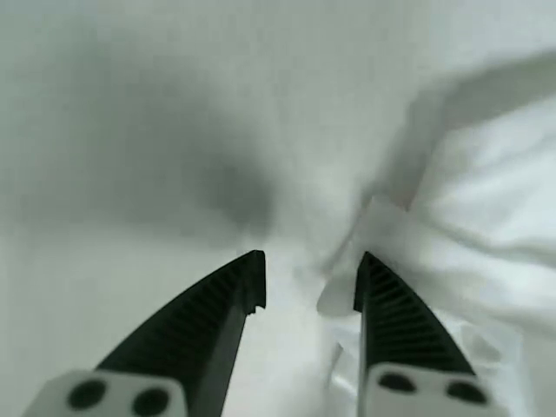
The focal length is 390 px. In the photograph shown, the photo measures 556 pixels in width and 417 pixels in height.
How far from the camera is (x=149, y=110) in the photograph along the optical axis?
11.9 cm

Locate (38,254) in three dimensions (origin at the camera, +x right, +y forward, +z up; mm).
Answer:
(-85, 135, -16)

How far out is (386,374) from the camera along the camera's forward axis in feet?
0.255

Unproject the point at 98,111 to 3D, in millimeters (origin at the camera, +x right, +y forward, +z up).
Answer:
(-57, 119, 29)

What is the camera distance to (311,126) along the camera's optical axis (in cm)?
12.2

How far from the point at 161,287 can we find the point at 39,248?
4.2 cm

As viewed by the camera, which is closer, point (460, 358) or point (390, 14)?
point (460, 358)

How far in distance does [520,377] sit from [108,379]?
15.8 centimetres

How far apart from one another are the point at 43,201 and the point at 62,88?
38mm

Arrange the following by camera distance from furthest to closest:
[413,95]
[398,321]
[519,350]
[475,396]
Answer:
[519,350] > [413,95] > [398,321] > [475,396]

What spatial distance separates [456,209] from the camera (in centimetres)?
13.0

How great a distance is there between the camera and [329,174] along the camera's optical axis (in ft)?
0.421

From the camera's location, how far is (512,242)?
0.135 meters

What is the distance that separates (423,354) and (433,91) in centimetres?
7.6

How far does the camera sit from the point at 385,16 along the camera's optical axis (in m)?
0.110

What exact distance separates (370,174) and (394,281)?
36 mm

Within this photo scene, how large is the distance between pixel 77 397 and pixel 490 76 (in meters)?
0.131

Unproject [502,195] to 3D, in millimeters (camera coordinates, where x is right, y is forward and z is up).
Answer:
(70, 128, 4)

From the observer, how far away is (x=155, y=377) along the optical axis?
79 mm

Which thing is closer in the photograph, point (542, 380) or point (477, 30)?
point (477, 30)

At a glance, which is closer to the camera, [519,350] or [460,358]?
[460,358]

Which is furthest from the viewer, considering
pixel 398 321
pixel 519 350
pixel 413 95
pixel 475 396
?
pixel 519 350

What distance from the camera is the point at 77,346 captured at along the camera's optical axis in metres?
0.149
